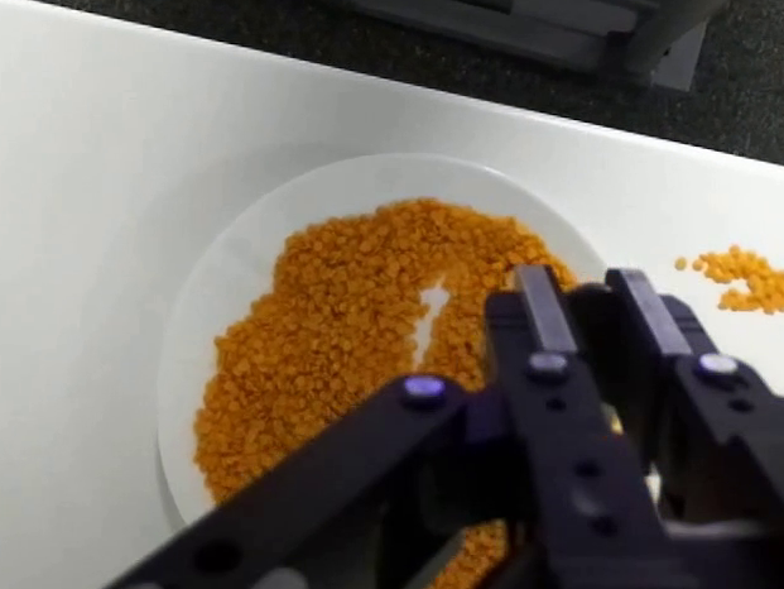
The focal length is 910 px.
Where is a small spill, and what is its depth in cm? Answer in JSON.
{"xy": [755, 282], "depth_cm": 35.6}
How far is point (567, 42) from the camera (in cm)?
118.8
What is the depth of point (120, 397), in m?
0.360
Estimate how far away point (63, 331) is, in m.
0.362
